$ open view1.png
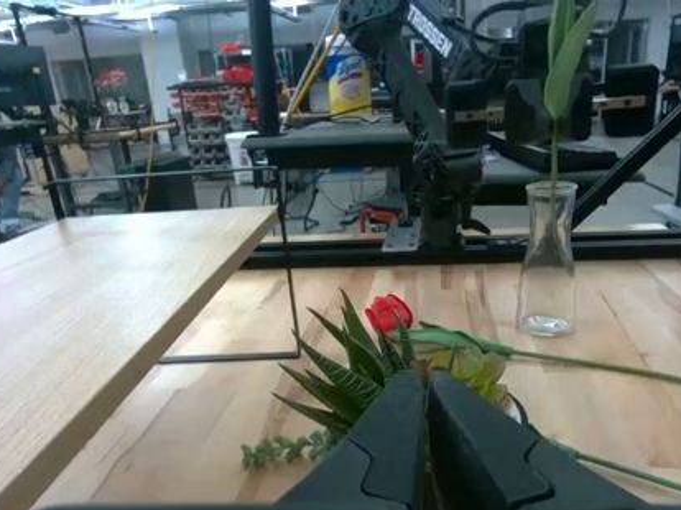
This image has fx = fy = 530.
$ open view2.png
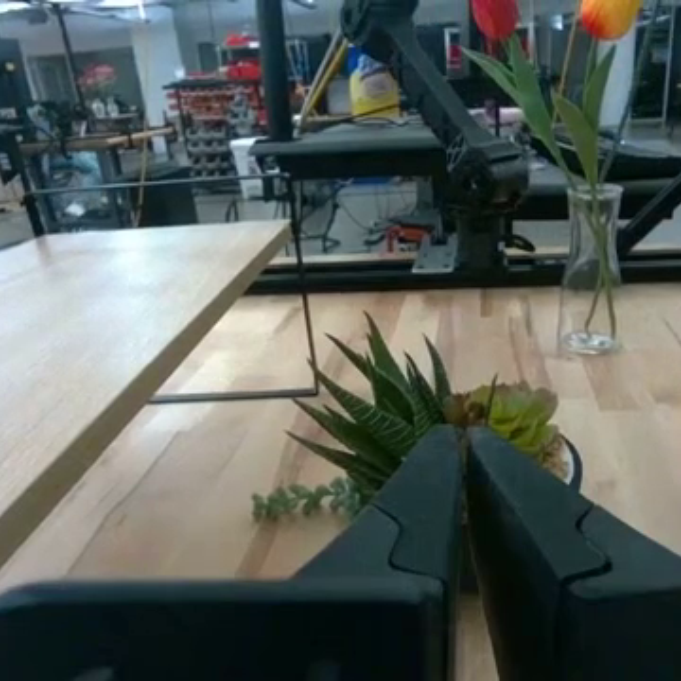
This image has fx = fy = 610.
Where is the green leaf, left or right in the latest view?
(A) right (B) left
(A) right
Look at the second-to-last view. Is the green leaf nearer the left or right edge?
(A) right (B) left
(A) right
